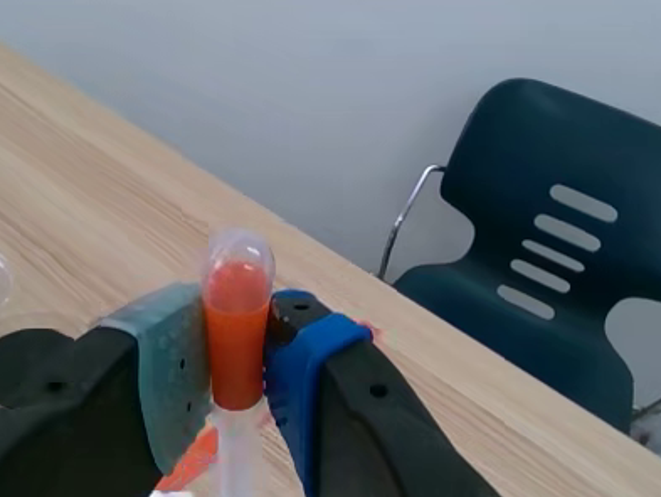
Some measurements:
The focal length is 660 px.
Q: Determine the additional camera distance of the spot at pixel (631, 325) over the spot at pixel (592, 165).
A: 394 mm
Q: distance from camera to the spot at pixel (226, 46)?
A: 1084 mm
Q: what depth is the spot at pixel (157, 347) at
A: 94 mm
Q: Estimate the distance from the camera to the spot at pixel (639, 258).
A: 1047 mm
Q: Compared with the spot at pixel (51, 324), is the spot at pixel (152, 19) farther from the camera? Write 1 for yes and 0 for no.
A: 1
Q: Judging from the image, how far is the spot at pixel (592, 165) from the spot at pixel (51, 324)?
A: 869 mm
